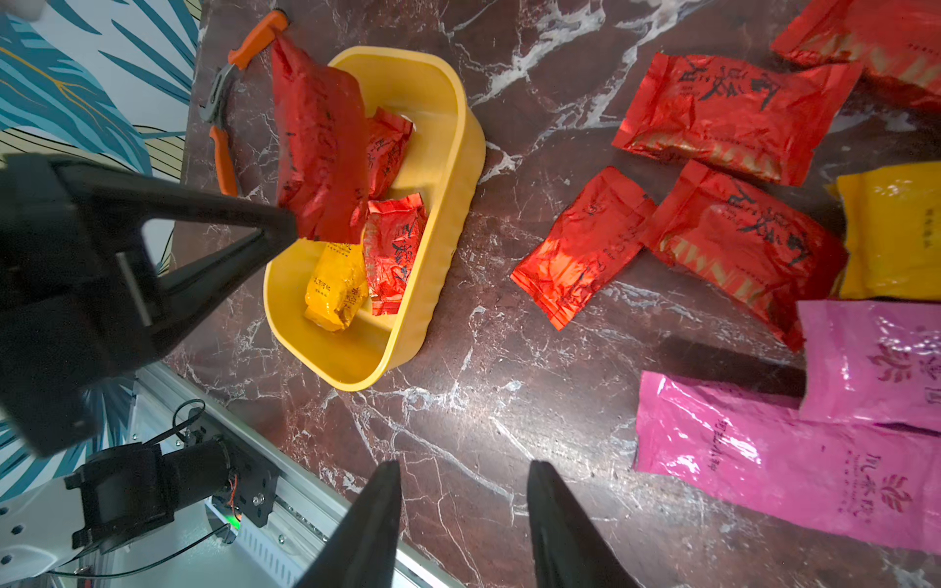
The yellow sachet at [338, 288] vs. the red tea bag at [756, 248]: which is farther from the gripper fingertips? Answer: the yellow sachet
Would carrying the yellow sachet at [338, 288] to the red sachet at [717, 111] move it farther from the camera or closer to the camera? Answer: closer
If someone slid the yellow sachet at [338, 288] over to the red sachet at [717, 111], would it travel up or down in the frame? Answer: up
